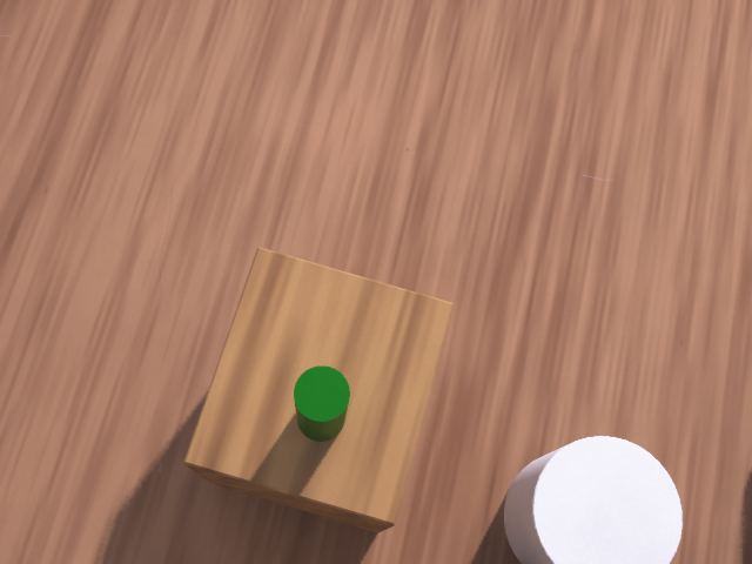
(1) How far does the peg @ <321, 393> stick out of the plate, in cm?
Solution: 3.5 centimetres
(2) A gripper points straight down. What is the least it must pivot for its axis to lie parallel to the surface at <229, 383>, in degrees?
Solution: 90 deg
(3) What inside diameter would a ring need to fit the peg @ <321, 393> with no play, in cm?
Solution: 1.2 centimetres
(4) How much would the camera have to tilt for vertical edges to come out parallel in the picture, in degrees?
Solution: 72 deg
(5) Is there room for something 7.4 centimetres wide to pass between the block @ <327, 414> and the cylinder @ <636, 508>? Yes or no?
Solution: no
